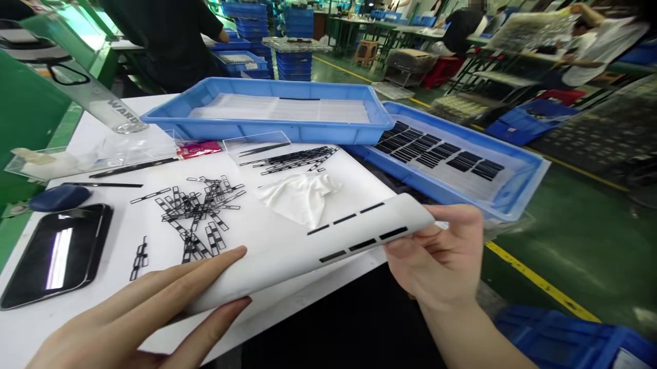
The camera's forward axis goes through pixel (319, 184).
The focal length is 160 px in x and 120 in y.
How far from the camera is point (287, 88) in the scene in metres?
0.561

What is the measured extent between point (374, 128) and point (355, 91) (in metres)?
0.330

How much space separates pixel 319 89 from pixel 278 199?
550 mm

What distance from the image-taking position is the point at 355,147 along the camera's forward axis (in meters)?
0.488

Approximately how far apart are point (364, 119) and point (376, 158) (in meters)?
0.172

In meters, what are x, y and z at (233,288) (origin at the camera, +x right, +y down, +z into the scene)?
(-0.061, 0.098, 0.116)

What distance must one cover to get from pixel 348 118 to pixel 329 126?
0.190 m

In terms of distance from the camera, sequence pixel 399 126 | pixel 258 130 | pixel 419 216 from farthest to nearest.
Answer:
pixel 399 126 → pixel 258 130 → pixel 419 216

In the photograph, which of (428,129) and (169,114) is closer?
(169,114)

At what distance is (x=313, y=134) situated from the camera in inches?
15.11

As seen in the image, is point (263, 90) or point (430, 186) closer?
point (430, 186)

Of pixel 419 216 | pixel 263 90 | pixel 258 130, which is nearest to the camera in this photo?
pixel 419 216

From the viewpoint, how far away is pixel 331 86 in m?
0.557

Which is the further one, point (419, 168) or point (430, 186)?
point (419, 168)

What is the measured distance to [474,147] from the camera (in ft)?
1.801

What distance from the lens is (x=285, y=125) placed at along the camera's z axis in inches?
14.51

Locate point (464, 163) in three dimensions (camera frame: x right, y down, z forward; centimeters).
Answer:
(46.7, -9.4, 52.1)

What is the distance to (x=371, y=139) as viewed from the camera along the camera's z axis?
0.394 m

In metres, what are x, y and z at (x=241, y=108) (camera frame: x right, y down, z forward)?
(-0.240, -0.316, 0.505)

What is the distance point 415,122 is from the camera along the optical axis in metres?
0.634

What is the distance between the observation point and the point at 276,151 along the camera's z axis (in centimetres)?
39.4

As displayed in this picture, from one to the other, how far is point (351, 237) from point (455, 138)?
704 millimetres

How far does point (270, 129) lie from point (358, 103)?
382 mm
